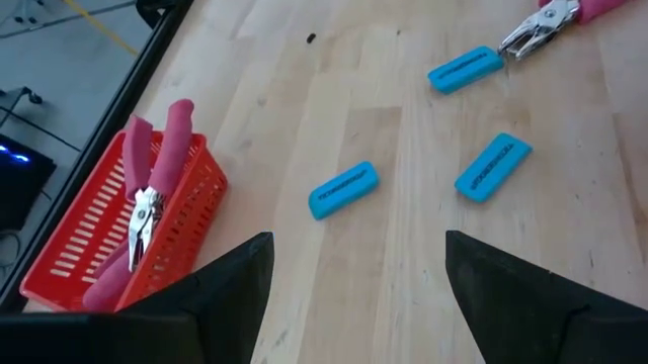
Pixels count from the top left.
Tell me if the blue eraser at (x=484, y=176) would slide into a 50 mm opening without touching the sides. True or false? True
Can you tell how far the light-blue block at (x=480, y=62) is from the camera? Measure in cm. 25.5 cm
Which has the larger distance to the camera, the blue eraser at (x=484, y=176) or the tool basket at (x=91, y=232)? The tool basket
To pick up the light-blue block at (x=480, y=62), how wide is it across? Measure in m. 0.024 m
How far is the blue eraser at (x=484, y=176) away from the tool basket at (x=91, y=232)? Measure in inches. 12.5 in
